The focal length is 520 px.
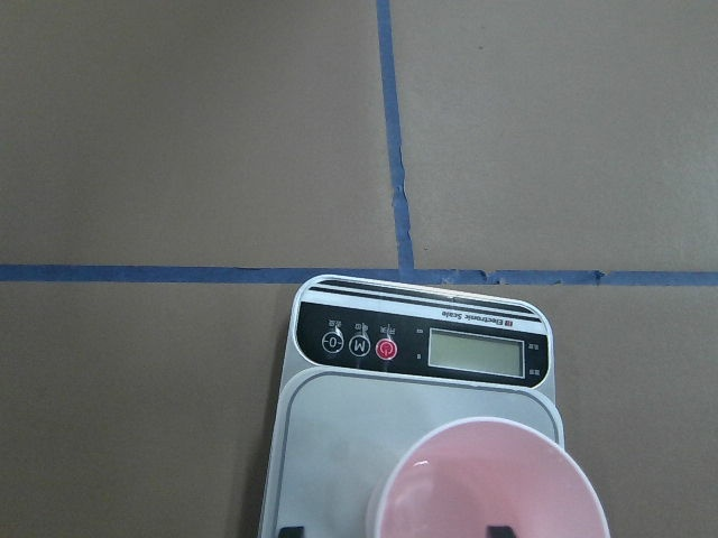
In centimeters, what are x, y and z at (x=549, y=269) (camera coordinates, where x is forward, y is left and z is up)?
(33.6, -12.2, 0.2)

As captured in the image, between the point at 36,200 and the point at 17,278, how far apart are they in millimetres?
49

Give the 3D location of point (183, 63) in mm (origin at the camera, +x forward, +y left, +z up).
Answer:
(352, 119, 141)

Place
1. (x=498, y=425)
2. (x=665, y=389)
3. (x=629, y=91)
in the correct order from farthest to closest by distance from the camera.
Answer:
1. (x=629, y=91)
2. (x=665, y=389)
3. (x=498, y=425)

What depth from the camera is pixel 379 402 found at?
0.261 m

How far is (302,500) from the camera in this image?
0.791 feet

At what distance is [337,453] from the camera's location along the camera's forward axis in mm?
250

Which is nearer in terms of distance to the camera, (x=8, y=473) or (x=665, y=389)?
(x=8, y=473)

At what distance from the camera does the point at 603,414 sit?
1.010 ft

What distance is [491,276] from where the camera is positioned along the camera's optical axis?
1.078 feet

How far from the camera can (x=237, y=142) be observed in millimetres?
337

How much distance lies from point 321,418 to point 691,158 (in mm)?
331

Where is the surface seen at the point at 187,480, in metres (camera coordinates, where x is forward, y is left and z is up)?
(0.266, 0.088, -0.106)

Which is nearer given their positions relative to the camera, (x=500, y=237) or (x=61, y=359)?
(x=61, y=359)

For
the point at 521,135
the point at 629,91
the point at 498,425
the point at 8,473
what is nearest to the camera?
the point at 498,425

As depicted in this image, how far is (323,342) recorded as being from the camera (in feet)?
0.916

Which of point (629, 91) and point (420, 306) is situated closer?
point (420, 306)

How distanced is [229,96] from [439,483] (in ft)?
0.886

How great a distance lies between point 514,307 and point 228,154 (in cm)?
20.0

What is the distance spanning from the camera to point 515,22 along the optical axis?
405mm

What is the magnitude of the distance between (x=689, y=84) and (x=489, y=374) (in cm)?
30.3

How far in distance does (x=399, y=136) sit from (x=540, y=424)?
0.664ft

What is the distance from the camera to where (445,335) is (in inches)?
11.38
